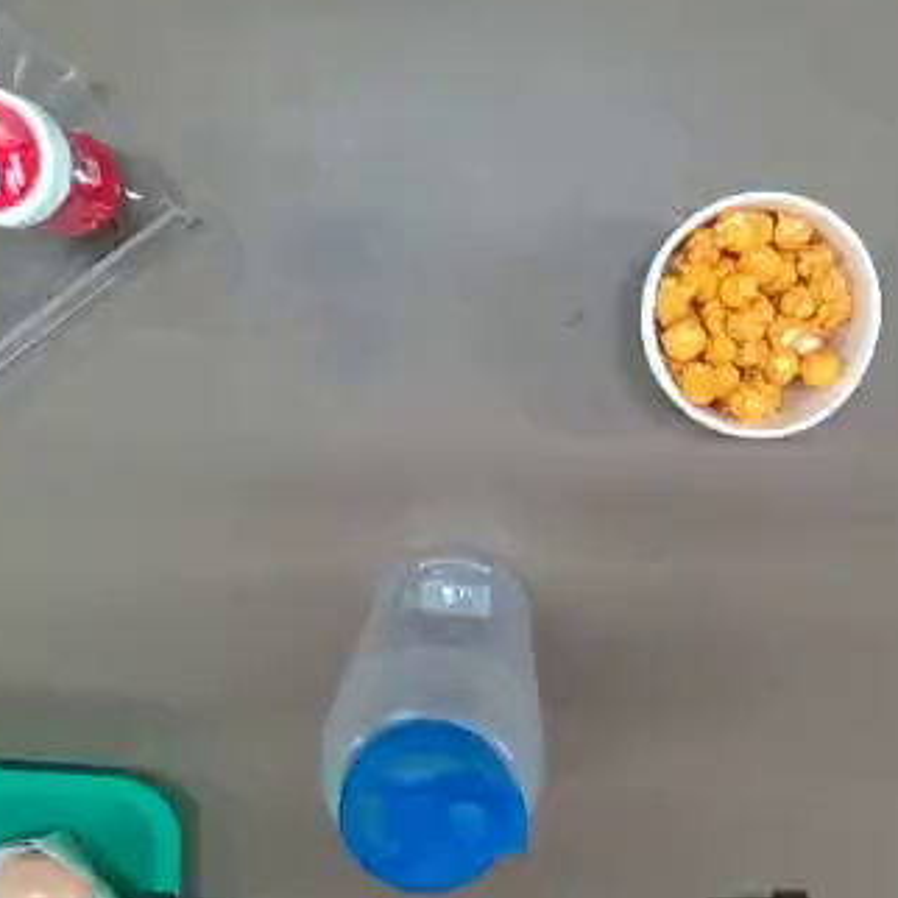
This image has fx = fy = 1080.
In the real world, how wide is the blue cap?
[a] 9 cm [b] 6 cm [c] 4 cm [d] 14 cm
b
Along the viewing direction, how far away is the blue cap?
[a] 20 cm [b] 68 cm [c] 37 cm
c
